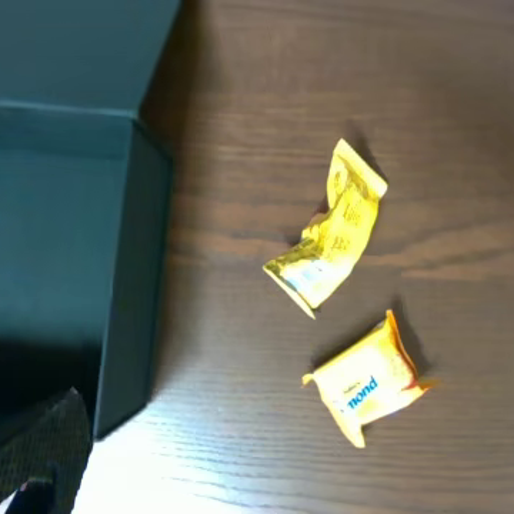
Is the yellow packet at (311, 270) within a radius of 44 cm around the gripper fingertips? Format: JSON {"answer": true}
